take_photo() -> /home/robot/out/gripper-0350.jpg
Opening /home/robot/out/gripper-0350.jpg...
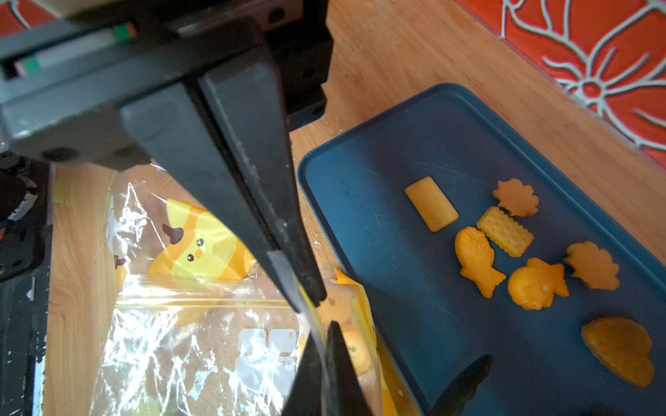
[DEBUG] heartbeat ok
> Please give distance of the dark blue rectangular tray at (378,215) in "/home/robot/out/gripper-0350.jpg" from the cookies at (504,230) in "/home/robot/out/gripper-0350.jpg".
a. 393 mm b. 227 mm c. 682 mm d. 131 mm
d. 131 mm
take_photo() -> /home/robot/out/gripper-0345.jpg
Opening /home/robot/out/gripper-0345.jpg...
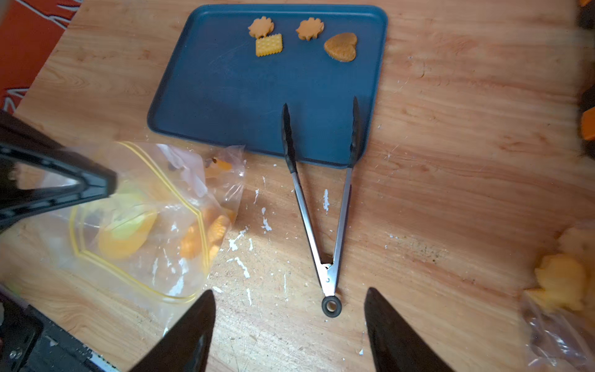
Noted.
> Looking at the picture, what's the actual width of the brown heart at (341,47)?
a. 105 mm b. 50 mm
b. 50 mm
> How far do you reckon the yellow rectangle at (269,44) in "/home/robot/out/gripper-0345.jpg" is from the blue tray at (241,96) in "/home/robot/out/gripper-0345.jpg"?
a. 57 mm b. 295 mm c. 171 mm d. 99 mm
d. 99 mm
